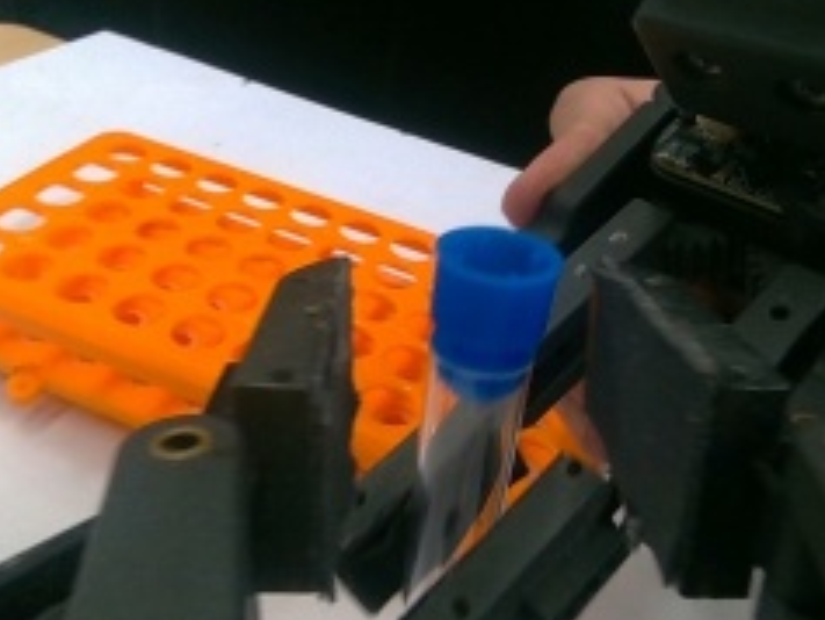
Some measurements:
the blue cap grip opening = 0.017 m
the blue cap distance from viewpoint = 0.107 m
